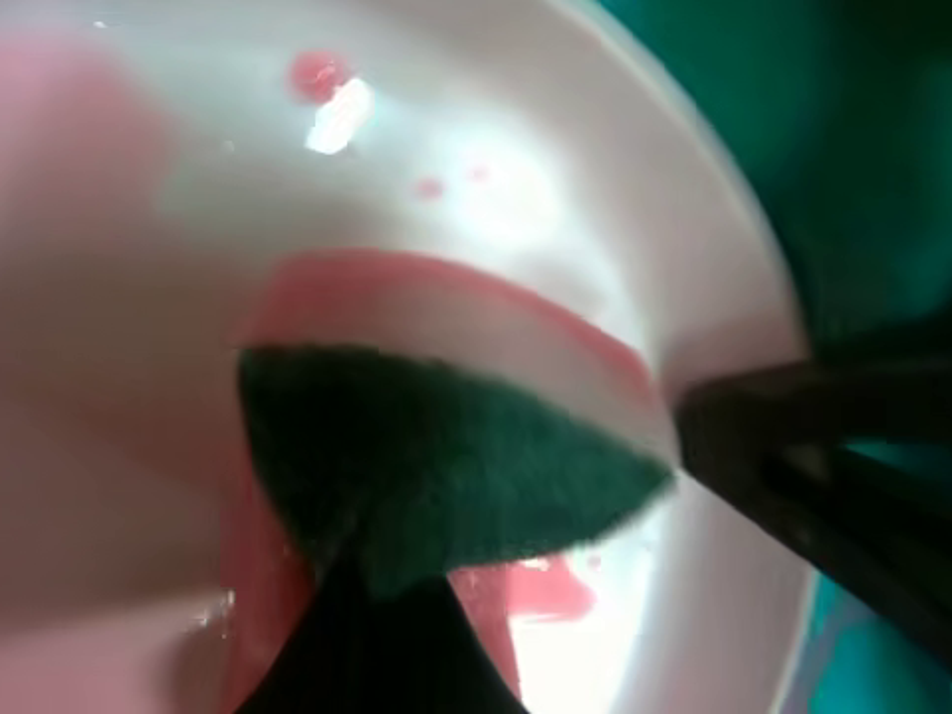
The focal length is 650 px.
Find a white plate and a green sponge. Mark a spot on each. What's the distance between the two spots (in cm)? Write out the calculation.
White plate: pixel (530, 165), depth ~ 9.5 cm
Green sponge: pixel (429, 473), depth ~ 9.8 cm
Offset across the image ~ 4.8 cm
Depth offset = 9.8 - 9.5 = 0.3 cm
Straight-line distance = sqrt(offset across the image**2 + depth offset**2) = sqrt(4.8**2 + 0.3**2) = 4.8 cm
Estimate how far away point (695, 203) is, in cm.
10.1
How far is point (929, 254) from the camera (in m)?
0.11
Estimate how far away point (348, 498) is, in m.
0.10
